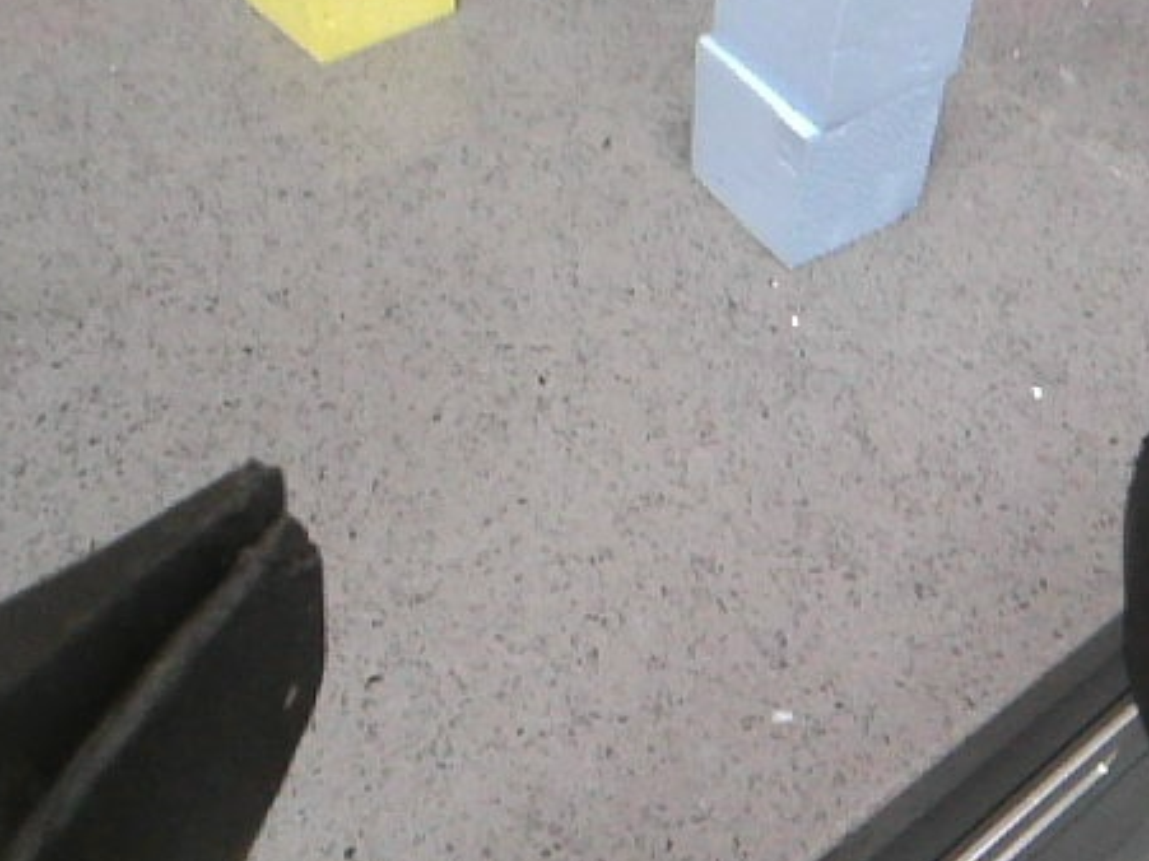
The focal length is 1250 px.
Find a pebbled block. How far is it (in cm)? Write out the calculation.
Pixel: (811, 189)
Edges: (695, 140), (922, 185)
Size in the image = sqrt((922 - 695)^2 + (185 - 140)^2) = 231 px
True size: about 8.2 cm
Distance from the camera = focal length * true size / size in the image = 1250 * 8.2 / 231 = 44.4 cm
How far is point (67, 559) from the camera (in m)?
0.329
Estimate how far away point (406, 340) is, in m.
0.391
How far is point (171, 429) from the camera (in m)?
0.361
